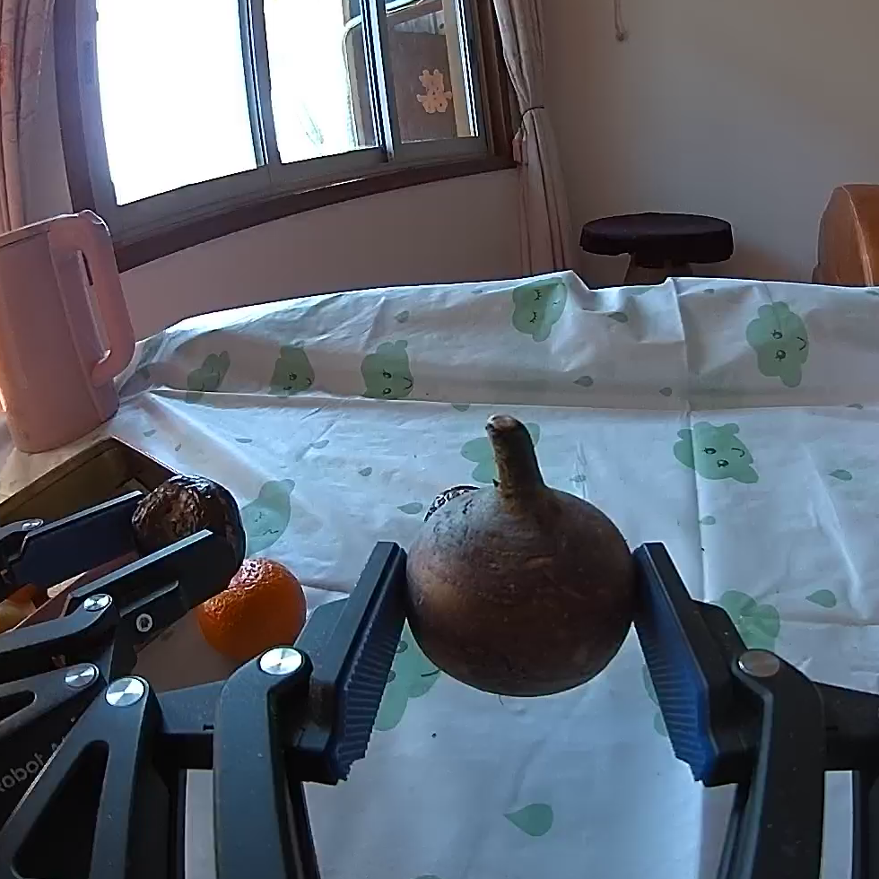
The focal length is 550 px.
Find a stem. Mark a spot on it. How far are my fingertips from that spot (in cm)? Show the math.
Where the fingertips would meet: pixel (519, 564), depth ≈ 12.9 cm
Stem: pixel (516, 460), depth ≈ 10.2 cm
Ahead = object depth - fingertip depth = 10.2 - 12.9 = -2.7 cm
Right of the fingertips ≈ -0.1 cm
Down from the fingertips ≈ -2.8 cm
Total distance = sqrt(ahead^2 + right^2 + down^2) = sqrt((-2.7)^2 + (-0.1)^2 + (-2.8)^2) = 3.9 cm
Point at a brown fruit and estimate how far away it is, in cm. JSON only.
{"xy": [520, 578], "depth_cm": 9.4}
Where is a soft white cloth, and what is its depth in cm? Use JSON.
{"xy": [555, 816], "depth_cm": 13.1}
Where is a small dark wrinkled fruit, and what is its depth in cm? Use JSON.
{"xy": [187, 505], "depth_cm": 14.4}
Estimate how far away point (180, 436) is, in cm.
38.0
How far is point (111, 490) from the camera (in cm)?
30.3
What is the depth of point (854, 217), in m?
1.076
